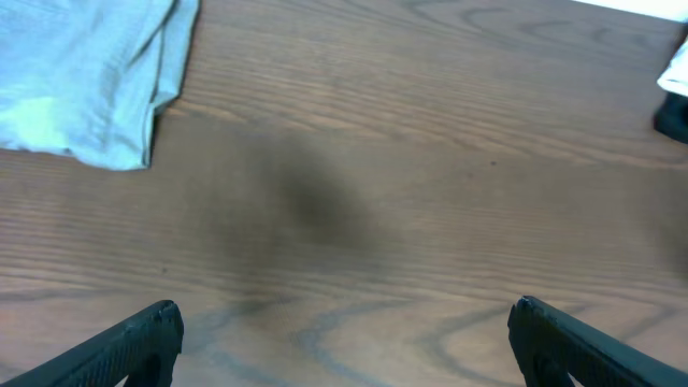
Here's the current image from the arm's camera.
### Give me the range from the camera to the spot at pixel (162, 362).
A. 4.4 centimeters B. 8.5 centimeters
B. 8.5 centimeters

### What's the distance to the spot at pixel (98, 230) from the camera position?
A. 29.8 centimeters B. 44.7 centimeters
A. 29.8 centimeters

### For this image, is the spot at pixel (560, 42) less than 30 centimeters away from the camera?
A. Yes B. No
B. No

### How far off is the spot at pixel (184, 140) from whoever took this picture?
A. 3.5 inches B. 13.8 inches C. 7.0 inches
B. 13.8 inches

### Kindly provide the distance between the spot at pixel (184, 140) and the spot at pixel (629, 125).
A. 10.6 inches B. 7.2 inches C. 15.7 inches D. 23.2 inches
D. 23.2 inches

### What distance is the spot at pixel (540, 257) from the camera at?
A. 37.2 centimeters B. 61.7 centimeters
A. 37.2 centimeters

